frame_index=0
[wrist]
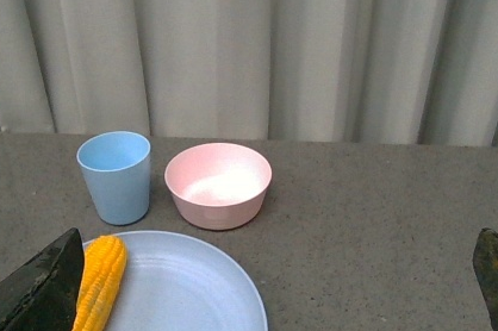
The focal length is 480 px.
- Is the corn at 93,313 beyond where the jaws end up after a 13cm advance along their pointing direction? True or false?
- true
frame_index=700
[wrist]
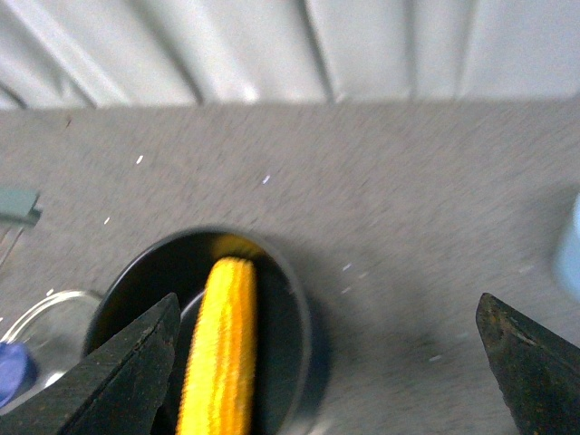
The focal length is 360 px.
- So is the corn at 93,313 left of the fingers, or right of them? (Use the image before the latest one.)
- left
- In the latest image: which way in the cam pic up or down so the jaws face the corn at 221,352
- down
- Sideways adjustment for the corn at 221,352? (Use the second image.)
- 6.1cm to the left
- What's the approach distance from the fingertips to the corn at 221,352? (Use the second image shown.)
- 11.3cm
